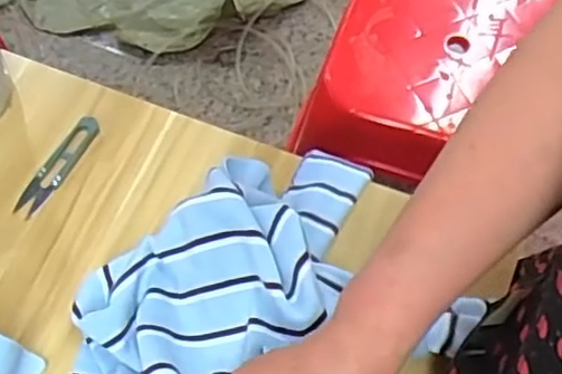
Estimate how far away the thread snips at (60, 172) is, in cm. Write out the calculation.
Opposite edges: (94, 118), (18, 212)
True size ~ 10.3 cm
Size in the image = sqrt((94 - 18)**2 + (212 - 118)**2) = 121 px
Focal length ~ 700 px
Distance = focal length * true size / size in the image = 700 * 10.3 / 121 = 59.6 cm
